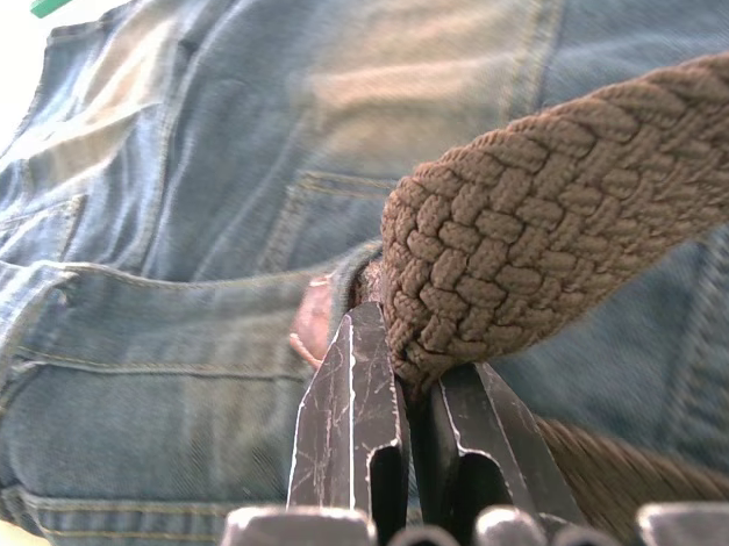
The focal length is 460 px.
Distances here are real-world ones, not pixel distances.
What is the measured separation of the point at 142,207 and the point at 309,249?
0.12 meters

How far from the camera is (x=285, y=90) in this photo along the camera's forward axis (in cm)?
22.7

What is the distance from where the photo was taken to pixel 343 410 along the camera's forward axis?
62 mm

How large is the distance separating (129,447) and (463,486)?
6.33 inches

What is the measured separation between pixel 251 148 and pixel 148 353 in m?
0.10

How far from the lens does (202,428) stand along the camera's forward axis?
16.3 centimetres

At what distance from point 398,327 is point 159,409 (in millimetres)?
146

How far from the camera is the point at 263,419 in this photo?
153 millimetres

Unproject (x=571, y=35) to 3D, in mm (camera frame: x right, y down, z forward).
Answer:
(75, -87, 163)

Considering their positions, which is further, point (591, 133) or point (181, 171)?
point (181, 171)

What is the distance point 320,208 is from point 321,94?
6.5 centimetres

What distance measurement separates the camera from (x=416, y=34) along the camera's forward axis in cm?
20.4

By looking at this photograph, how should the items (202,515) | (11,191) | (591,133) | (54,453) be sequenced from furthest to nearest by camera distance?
(11,191)
(54,453)
(202,515)
(591,133)

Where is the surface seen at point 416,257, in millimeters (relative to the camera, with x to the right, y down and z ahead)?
(8, -2, 65)

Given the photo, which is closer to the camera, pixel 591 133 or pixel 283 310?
pixel 591 133

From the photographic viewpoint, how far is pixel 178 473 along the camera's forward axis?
161 mm

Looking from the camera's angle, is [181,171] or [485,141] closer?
[485,141]

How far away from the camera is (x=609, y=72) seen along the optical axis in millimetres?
150

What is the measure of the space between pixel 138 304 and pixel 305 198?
92mm

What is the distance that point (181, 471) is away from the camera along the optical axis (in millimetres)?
161

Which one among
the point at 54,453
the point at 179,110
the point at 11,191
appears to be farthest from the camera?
the point at 11,191

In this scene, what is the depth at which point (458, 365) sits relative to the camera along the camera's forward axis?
6.9 centimetres

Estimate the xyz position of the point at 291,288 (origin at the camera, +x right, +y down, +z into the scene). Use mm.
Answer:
(-28, 6, 174)
